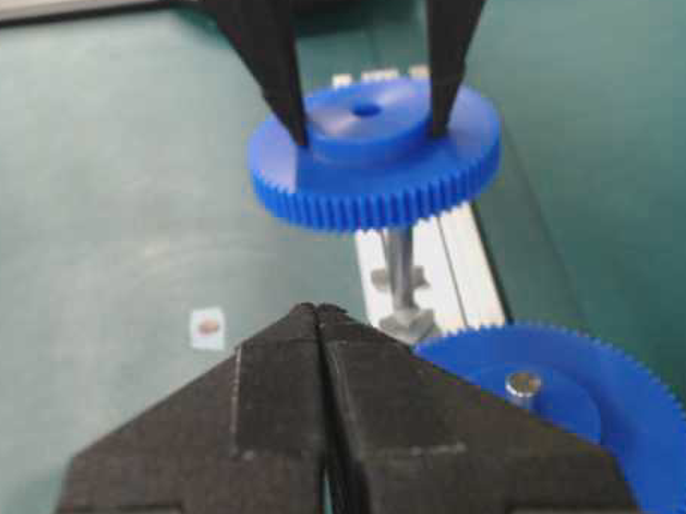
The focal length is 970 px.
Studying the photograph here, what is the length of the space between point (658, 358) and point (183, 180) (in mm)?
337

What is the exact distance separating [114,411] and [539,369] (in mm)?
224

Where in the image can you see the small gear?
[334,183]

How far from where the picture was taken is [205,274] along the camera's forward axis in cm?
58.6

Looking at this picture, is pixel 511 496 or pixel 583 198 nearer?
pixel 511 496

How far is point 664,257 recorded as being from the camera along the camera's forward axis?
55.9cm

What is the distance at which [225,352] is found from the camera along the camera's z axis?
1.741 feet

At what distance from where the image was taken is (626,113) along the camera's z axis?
0.686 meters

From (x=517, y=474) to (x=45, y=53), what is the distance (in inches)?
33.04

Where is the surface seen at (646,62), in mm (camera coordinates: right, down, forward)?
(223, -143, 741)

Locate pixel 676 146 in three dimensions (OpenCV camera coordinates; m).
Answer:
(0.215, -0.071, 0.648)

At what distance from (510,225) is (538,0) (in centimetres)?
31.7

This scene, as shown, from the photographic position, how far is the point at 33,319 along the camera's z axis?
0.566 m

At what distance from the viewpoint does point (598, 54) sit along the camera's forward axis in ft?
2.479

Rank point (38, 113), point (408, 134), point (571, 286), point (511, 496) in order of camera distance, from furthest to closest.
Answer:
point (38, 113) > point (571, 286) > point (408, 134) > point (511, 496)

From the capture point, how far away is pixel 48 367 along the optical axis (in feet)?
1.744

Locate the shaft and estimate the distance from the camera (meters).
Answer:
(396,273), 0.472 meters

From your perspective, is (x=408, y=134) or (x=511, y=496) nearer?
(x=511, y=496)

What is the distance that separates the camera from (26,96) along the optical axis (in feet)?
2.607
